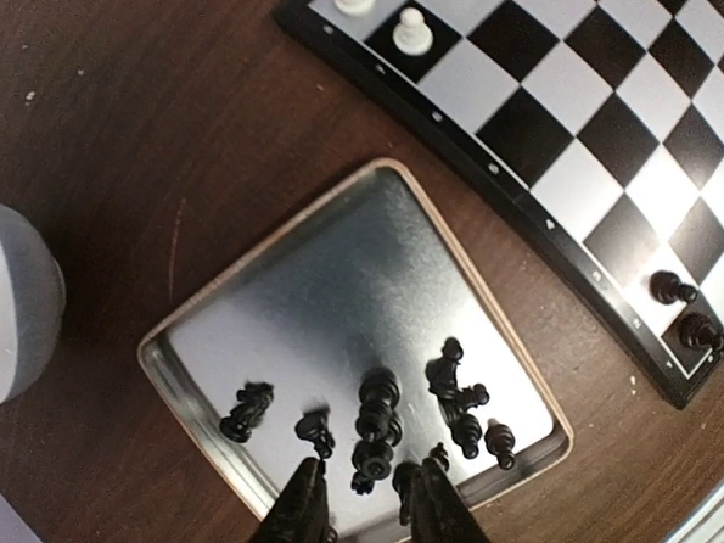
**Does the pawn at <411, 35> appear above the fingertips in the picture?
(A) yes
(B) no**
(A) yes

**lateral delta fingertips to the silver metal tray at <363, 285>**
left 3 millimeters

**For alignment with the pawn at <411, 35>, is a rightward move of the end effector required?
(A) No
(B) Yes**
(B) Yes

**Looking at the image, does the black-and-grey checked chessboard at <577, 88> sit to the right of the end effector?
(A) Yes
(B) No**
(A) Yes

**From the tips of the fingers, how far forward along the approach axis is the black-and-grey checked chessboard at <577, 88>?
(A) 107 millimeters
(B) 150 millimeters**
(A) 107 millimeters

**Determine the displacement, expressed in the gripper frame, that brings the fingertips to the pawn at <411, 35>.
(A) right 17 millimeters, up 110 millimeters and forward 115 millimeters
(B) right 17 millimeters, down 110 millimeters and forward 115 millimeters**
(A) right 17 millimeters, up 110 millimeters and forward 115 millimeters

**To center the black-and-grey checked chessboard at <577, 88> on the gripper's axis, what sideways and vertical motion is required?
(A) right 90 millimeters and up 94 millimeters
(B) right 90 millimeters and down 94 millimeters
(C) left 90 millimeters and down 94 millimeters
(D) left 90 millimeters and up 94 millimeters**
(A) right 90 millimeters and up 94 millimeters

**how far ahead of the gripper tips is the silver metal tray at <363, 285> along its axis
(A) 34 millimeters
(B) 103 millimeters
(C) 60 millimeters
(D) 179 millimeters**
(B) 103 millimeters

